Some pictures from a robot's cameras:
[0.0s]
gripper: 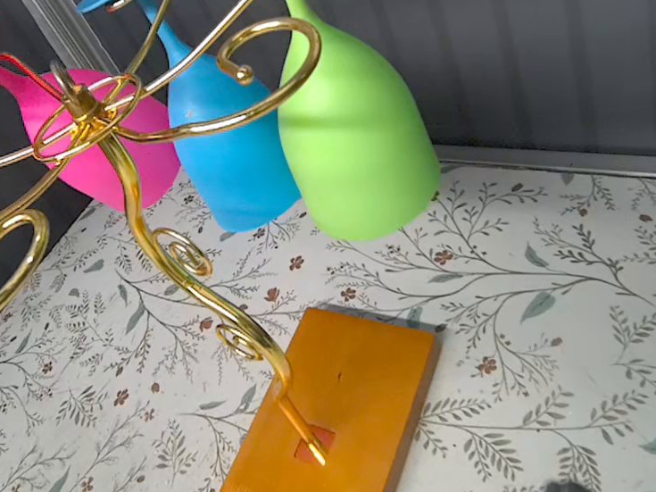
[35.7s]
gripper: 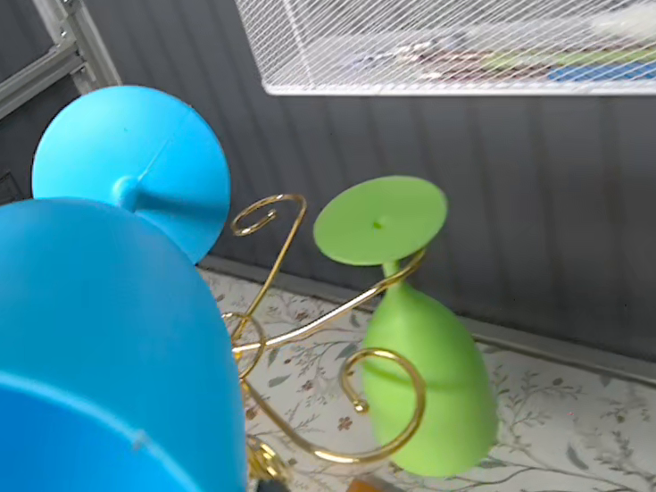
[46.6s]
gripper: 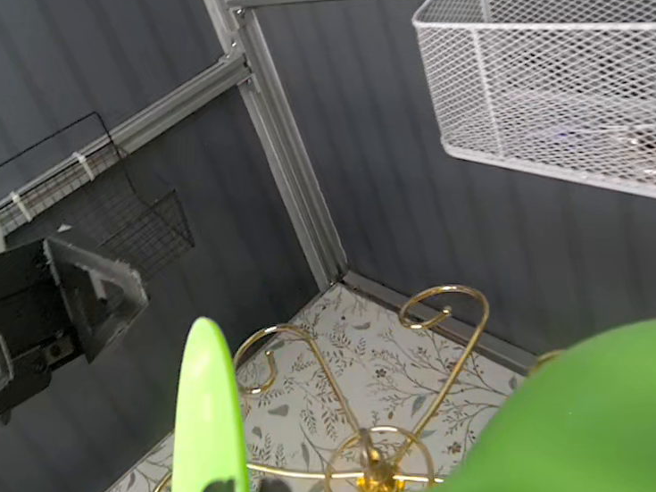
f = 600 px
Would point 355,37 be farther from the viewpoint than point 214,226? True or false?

False

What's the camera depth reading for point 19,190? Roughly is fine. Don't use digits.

Twenty-seven inches

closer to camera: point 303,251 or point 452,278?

Point 452,278

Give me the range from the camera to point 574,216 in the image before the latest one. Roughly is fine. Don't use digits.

Twenty-four inches

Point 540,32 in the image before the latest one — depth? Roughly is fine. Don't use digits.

Sixteen inches

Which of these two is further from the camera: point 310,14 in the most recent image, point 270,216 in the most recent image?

Point 270,216 in the most recent image

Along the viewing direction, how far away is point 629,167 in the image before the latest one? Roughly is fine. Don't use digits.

Twenty-one inches

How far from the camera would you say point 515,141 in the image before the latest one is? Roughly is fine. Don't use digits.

Twenty-three inches

